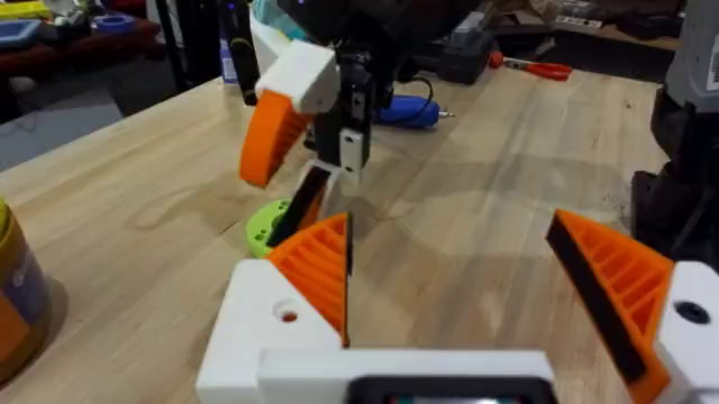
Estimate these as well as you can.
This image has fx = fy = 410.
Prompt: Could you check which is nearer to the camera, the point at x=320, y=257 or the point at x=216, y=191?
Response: point at x=320, y=257

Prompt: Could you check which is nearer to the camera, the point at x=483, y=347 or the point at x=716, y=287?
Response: point at x=716, y=287

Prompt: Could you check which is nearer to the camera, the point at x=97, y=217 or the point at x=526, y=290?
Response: point at x=526, y=290

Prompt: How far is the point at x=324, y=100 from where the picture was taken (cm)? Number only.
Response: 28.6

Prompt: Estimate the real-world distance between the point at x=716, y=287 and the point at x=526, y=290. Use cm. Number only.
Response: 28.2

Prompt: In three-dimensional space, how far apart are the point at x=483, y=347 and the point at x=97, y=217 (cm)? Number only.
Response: 41.8

